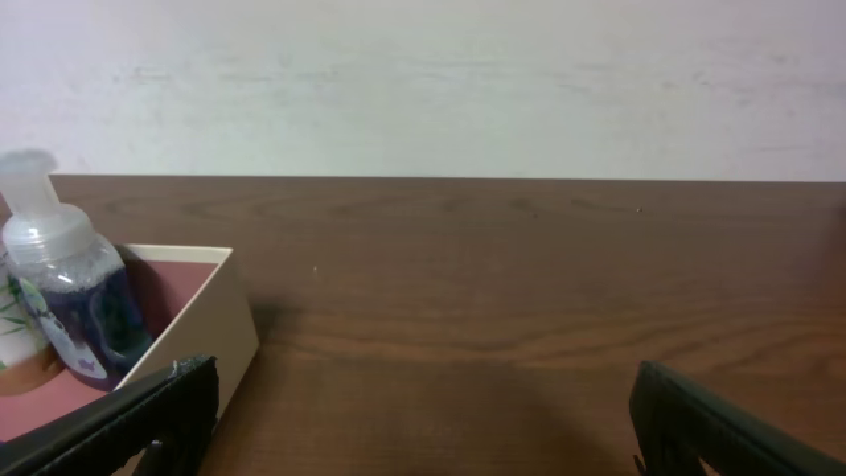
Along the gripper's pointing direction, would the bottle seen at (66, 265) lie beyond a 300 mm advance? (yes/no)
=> no
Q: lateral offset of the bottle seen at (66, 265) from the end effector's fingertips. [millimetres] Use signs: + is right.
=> -208
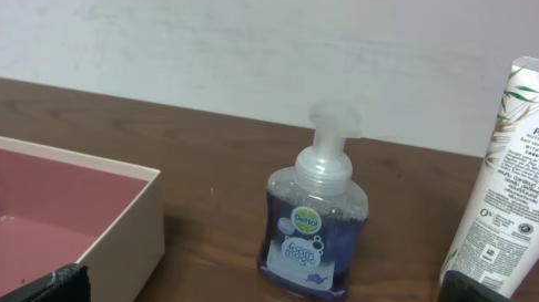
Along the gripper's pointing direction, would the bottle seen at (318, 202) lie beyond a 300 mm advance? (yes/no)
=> no
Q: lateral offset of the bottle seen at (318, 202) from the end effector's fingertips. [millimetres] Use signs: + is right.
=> +41
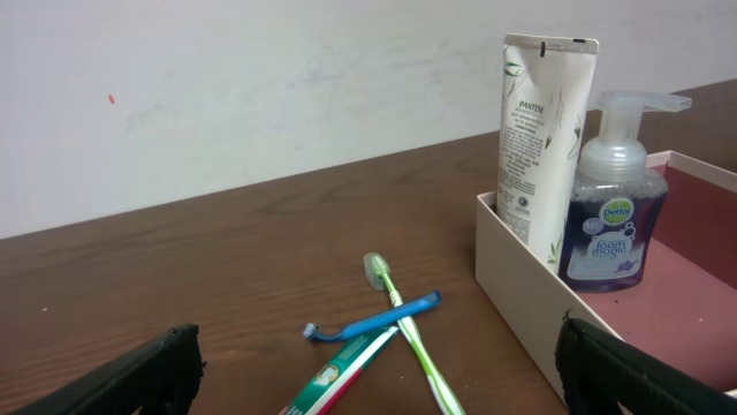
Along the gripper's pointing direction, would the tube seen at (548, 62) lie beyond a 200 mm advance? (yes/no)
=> no
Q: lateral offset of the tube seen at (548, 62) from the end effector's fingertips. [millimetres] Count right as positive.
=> +107
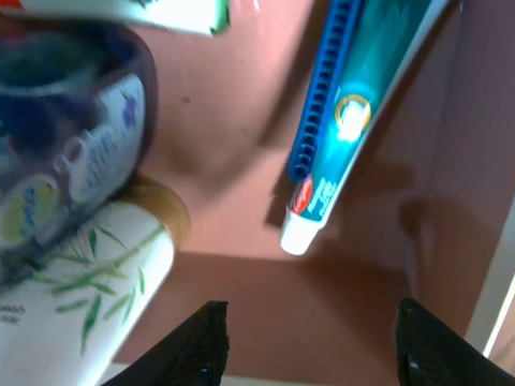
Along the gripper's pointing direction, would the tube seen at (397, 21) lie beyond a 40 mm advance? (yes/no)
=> yes
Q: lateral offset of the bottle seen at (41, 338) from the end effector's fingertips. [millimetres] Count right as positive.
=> -80
